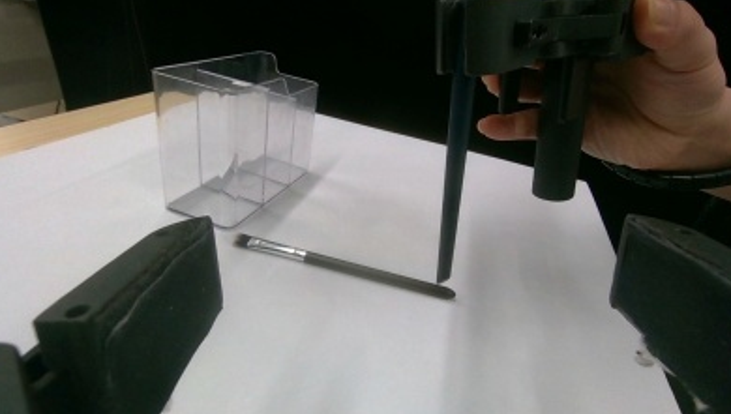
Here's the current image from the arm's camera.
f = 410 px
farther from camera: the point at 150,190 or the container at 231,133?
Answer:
point at 150,190
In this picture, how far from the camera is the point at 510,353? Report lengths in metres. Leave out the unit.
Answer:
0.235
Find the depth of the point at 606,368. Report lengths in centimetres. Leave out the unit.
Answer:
23.7
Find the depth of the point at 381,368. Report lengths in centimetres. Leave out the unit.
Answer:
21.2
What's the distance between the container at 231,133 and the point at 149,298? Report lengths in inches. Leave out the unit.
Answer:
8.2
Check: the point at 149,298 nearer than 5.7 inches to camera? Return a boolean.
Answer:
true
